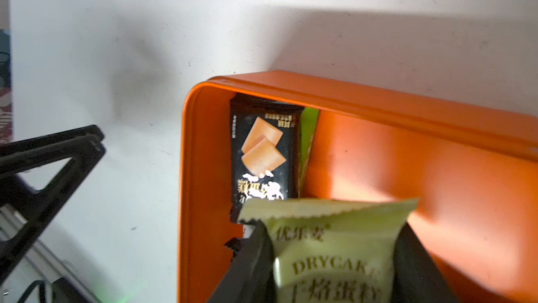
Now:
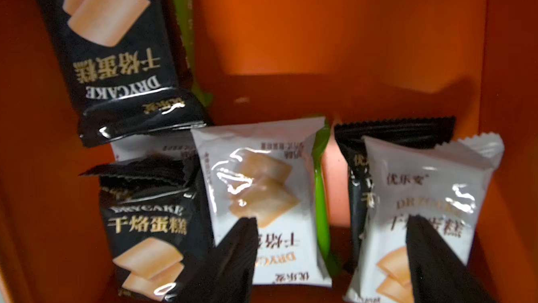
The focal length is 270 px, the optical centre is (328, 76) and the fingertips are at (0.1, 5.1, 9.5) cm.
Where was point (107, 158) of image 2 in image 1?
[238, 229]
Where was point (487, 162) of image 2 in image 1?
out of view
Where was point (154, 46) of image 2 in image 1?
[282, 183]
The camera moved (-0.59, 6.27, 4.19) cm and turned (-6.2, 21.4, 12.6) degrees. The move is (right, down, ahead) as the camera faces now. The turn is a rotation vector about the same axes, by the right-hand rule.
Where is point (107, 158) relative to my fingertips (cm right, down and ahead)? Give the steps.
Same point in image 1: (238, 229)
Lens distortion: small, but non-square pixels can throw off triangulation
Depth by eye ≈ 12.2 cm
Right of the camera ≈ -10.0 cm
Down from the camera ≈ 3.5 cm
Offset = (right, down, depth) - fingertips = (-10.0, 3.5, 12.2) - (0.1, 5.1, 9.5) = (-10.1, -1.6, 2.7) cm
Is that point where the fingertips would close? no
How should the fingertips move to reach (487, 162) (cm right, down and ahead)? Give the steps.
Same point in image 1: out of view, so can't triangulate
Depth by eye ≈ 10.3 cm
Right of the camera ≈ 6.1 cm
Down from the camera ≈ 3.1 cm
Offset = (right, down, depth) - fingertips = (6.1, 3.1, 10.3) - (0.1, 5.1, 9.5) = (6.0, -2.0, 0.8) cm
Is that point where the fingertips would close? no
